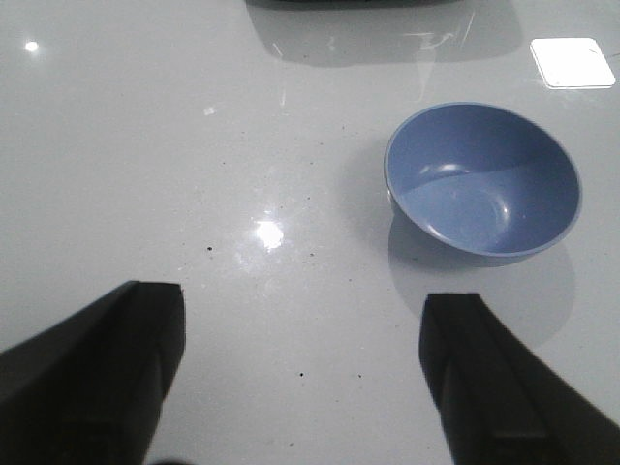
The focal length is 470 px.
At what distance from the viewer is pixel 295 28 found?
51.1 cm

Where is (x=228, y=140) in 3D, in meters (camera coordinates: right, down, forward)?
(-0.074, -0.062, 0.422)

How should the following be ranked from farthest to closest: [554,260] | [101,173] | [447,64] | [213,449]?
[447,64]
[101,173]
[554,260]
[213,449]

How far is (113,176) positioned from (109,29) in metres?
0.201

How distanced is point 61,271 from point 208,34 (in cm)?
28.7

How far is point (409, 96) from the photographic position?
456mm

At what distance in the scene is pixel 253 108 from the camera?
0.445 m

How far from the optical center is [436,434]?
0.965ft

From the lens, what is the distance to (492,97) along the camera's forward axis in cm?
45.4

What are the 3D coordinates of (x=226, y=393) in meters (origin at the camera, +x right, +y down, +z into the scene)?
(-0.054, 0.117, 0.306)

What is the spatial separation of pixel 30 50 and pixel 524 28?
1.689ft

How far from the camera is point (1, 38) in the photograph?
0.499m

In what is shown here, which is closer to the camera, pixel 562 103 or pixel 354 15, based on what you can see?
pixel 562 103

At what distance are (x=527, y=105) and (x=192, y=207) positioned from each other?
321mm

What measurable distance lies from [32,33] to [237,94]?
241mm

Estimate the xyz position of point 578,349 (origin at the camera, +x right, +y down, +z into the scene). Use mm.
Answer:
(181, 93, 323)

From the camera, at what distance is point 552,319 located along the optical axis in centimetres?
33.4

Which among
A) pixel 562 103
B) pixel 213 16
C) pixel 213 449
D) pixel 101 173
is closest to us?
pixel 213 449

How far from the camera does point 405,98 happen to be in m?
0.454

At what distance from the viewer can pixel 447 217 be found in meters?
0.379

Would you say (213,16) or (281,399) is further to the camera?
(213,16)

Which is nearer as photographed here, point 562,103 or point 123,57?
point 562,103

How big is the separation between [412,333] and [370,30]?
331 millimetres
